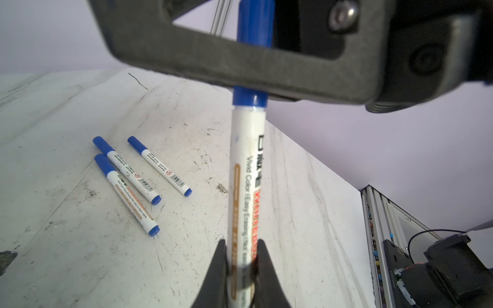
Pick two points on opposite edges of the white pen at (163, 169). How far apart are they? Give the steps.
Actual span ~ 14.0 cm
Edge pixels: (128, 137), (190, 194)
Span in pixels = sqrt((190 - 128)**2 + (194 - 137)**2) = 84 px
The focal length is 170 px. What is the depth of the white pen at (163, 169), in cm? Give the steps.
Distance = focal length * actual span / span in pixels = 170 * 14.0 / 84 = 28.3 cm
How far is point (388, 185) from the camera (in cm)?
57.3
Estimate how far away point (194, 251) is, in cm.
23.4
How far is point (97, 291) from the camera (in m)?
0.17
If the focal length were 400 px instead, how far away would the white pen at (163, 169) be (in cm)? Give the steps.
Distance = focal length * actual span / span in pixels = 400 * 14.0 / 84 = 66.7 cm
